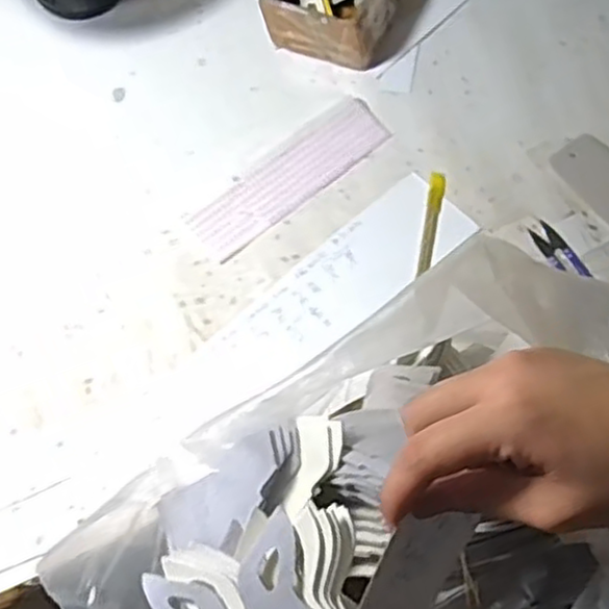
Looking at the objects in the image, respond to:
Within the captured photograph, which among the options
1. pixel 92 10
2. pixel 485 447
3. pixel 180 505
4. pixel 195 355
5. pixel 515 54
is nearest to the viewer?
pixel 485 447

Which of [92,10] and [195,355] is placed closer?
[195,355]

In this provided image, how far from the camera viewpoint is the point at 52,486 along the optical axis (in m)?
0.663

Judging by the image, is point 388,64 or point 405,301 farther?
point 388,64

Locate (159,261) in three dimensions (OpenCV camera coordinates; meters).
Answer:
(-0.122, -0.037, 0.700)

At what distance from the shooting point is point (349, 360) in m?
0.343

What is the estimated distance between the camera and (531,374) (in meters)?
0.304

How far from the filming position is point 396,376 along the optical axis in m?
0.486

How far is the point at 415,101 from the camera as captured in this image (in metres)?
0.742

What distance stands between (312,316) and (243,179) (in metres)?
0.149

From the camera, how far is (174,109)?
0.772 meters

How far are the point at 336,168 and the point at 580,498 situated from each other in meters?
0.484

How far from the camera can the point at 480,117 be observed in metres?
0.720

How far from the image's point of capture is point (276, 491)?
0.409 meters

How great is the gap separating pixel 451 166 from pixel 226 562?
46.7 cm

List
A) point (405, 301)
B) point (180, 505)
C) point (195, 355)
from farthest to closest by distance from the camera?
point (195, 355)
point (180, 505)
point (405, 301)

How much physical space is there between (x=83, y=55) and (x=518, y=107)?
0.449 m

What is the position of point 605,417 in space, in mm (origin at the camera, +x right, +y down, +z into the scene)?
(122, 46, 286)

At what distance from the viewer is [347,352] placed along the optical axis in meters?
0.343

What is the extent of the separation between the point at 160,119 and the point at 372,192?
222 millimetres

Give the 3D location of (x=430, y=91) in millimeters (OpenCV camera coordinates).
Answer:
(129, -215, 745)

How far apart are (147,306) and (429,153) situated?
29.5 centimetres

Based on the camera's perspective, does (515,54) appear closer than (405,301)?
No
